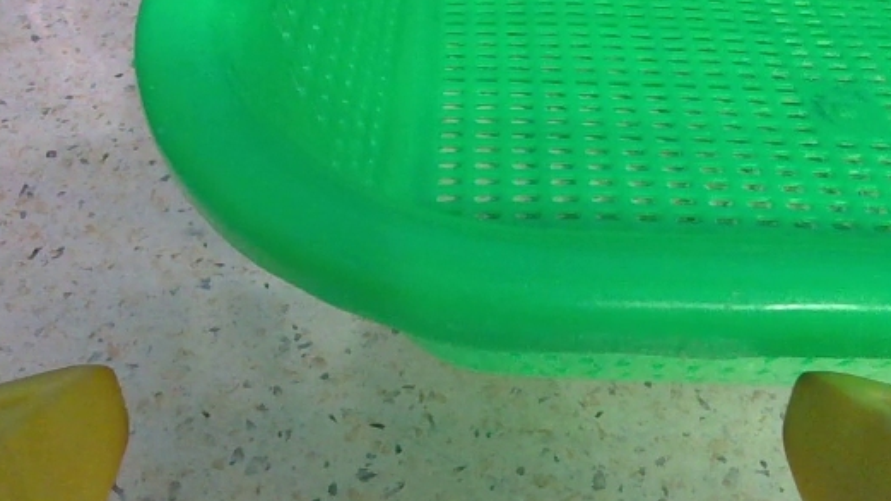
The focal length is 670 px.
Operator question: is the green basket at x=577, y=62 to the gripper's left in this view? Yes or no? no
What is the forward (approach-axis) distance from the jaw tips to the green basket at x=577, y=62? 16.6 centimetres
